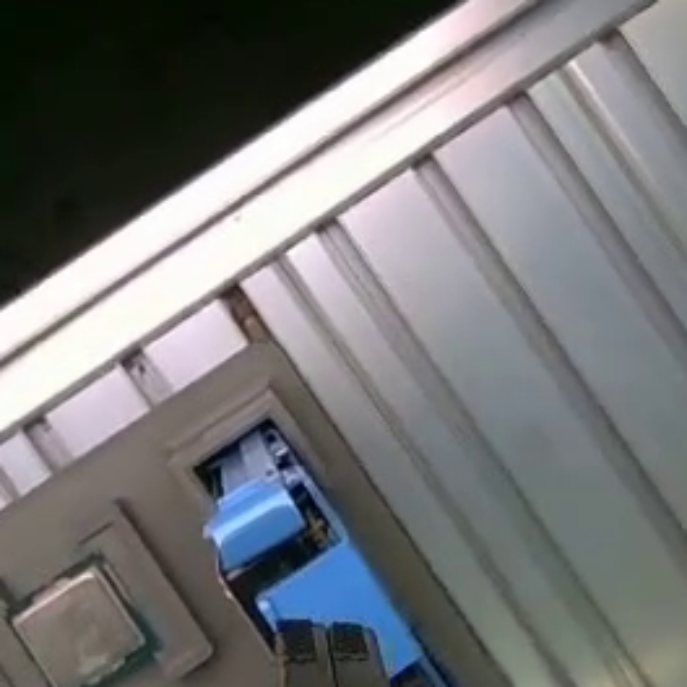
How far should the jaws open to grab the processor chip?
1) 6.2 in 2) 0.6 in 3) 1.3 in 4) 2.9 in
3
